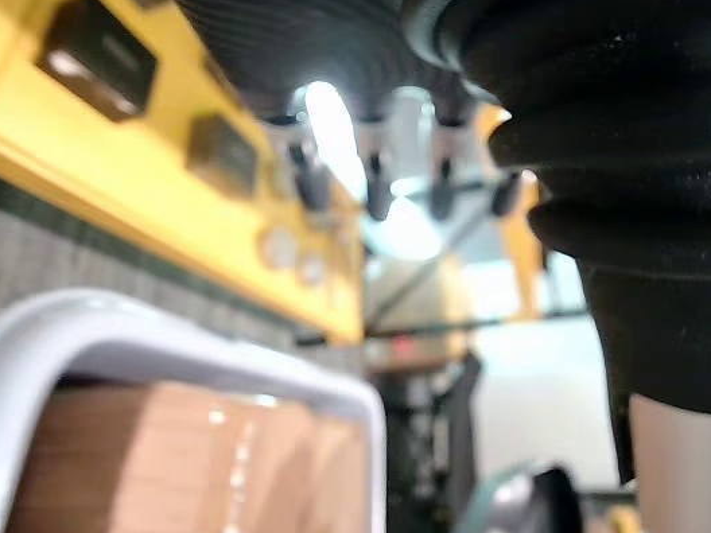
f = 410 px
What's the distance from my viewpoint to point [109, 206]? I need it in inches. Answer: 19.4
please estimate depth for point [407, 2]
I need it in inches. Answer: 2.5
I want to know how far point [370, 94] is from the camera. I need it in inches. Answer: 4.2
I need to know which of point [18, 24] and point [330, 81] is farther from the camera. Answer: point [18, 24]
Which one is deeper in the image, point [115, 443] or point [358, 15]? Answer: point [115, 443]
